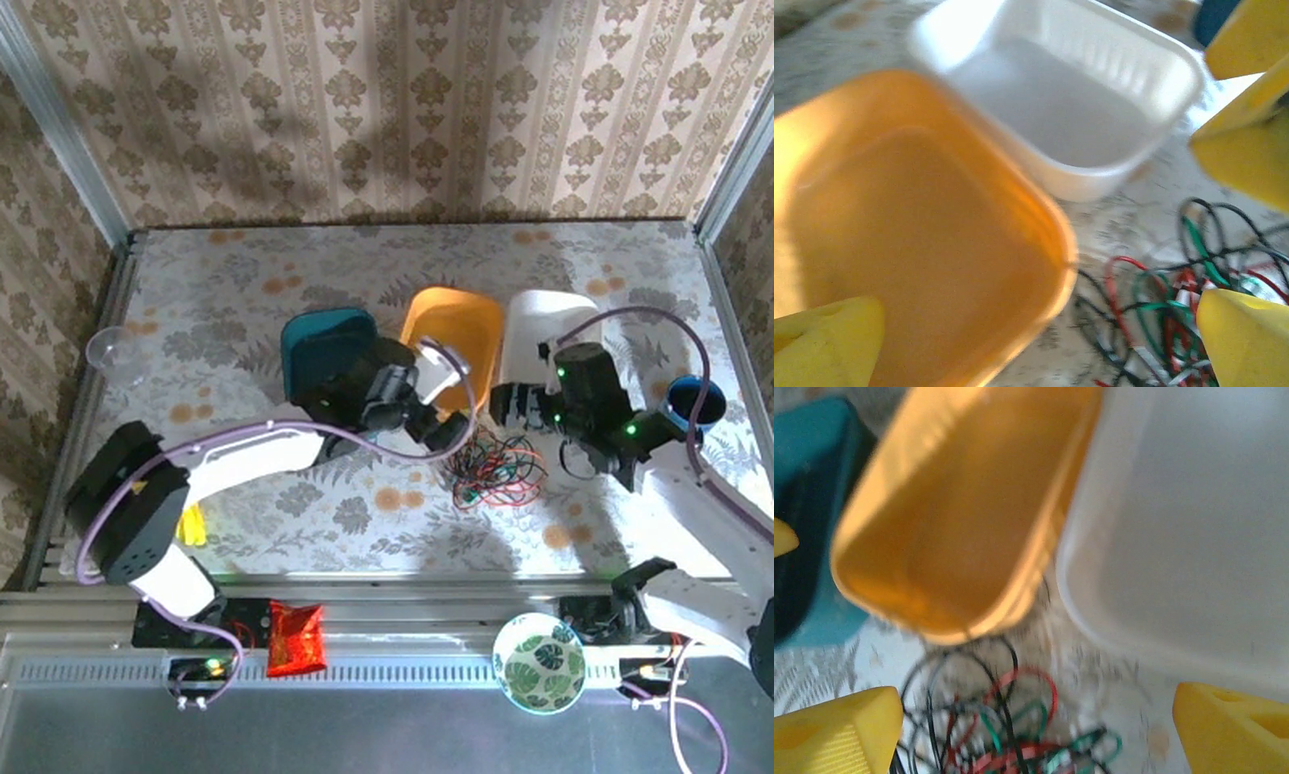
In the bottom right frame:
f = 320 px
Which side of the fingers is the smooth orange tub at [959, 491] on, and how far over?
Left: 6.9 centimetres.
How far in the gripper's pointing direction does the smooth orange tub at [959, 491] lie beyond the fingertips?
Approx. 23.2 centimetres.
